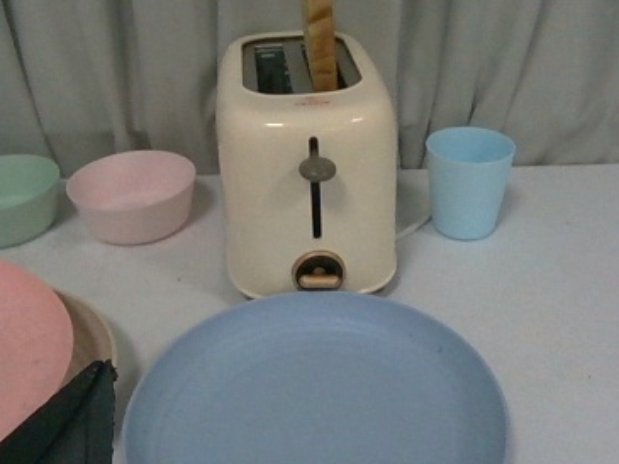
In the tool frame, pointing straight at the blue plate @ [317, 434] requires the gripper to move down.
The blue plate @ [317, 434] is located 33.2 cm from the end effector's fingertips.
